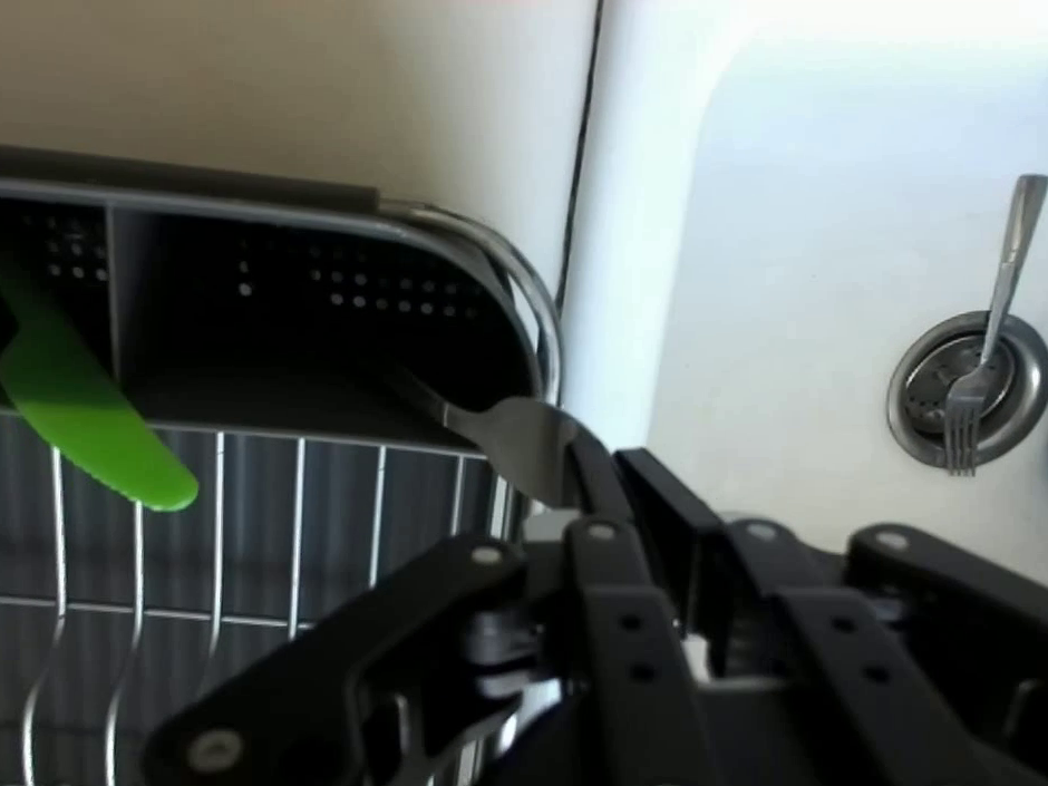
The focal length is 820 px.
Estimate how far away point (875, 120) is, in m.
0.491
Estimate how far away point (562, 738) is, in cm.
8.8
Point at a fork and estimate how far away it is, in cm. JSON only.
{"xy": [963, 408], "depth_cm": 55.4}
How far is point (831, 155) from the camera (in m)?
0.496
